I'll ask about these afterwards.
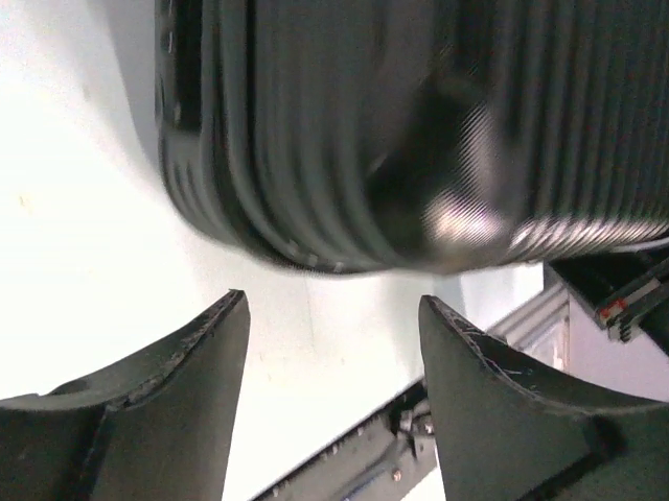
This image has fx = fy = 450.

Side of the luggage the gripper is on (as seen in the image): left
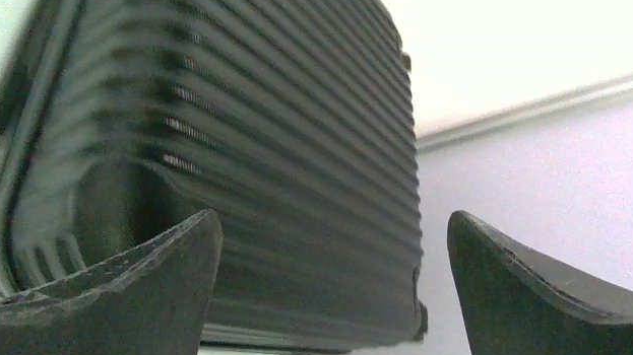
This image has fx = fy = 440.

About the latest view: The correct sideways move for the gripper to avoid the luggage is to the right.
